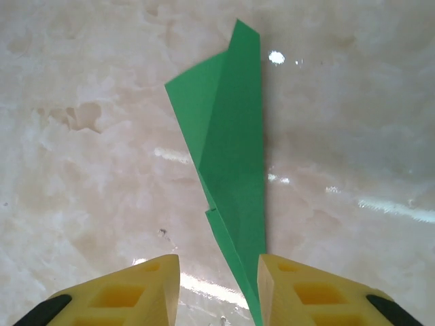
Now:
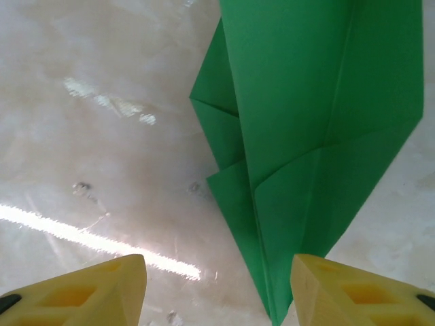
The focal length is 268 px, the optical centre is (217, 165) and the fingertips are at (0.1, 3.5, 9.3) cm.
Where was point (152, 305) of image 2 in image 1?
[210, 312]
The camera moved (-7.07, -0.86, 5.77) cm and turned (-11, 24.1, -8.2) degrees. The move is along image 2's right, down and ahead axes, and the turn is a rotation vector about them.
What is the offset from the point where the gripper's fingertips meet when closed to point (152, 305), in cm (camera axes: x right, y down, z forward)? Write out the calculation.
In image 1: (210, 312)
Lens distortion: small
Corrected for the turn = (210, 312) rotated by (11, -24.1, 8.2) degrees = (76, 252)
Parallax in x = 76 - 152 = -76 px
Pixels from centre = 76 - 217 = -141 px
Depth = (focal length × move right - pixels from centre × move ahead) / parallax = (268 × (-7.07) - (-141) × 5.77) / (-76) = (-1894.76 - (-813.57)) / (-76) = -1081.19 / (-76) = 14.2 cm
Right of the camera = (x - centre x) × depth / focal length = (152 - 217) × 14.2 / 268 = -3.4 cm
Down from the camera = (y - centre y) × depth / focal length = (305 - 165) × 14.2 / 268 = 7.4 cm
From the fingertips = (right, down, depth) - fingertips = (-3.4, 7.4, 14.2) - (0.1, 3.5, 9.3) = (-3.5, 3.9, 4.9) cm
Between the fingers? no
